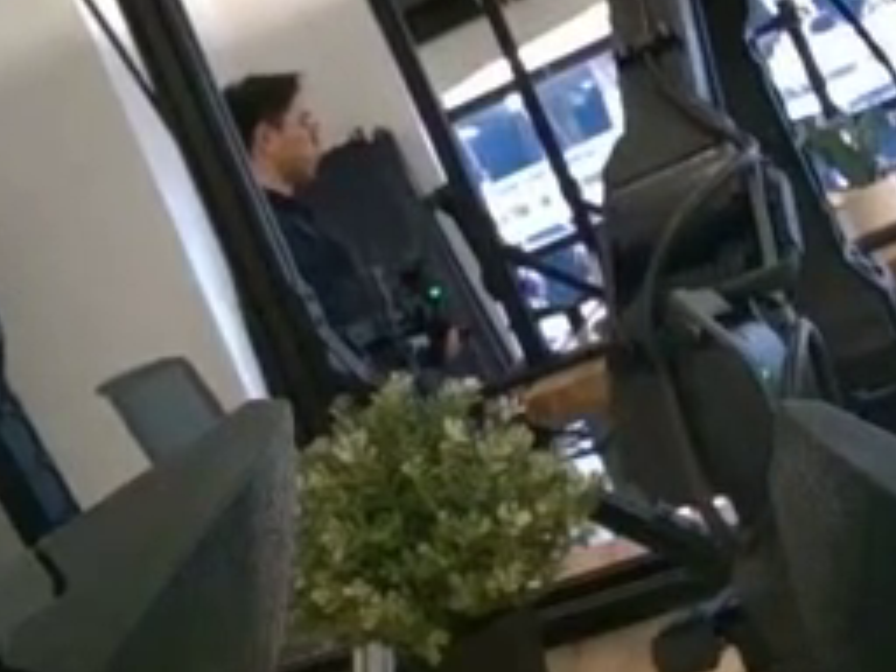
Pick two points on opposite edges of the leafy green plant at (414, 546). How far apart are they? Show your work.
Real span ~ 14.9 cm
Edge pixels: (367, 641), (486, 403)
Span in pixels = sqrt((486 - 367)**2 + (641 - 403)**2) = 266 px
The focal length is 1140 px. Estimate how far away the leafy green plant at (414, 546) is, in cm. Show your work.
Depth = focal length * real span / span in pixels = 1140 * 14.9 / 266 = 63.9 cm
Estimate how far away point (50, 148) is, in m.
4.105
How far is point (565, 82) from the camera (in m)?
4.248
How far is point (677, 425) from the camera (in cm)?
41.3
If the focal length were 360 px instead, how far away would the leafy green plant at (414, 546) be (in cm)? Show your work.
Depth = focal length * real span / span in pixels = 360 * 14.9 / 266 = 20.2 cm
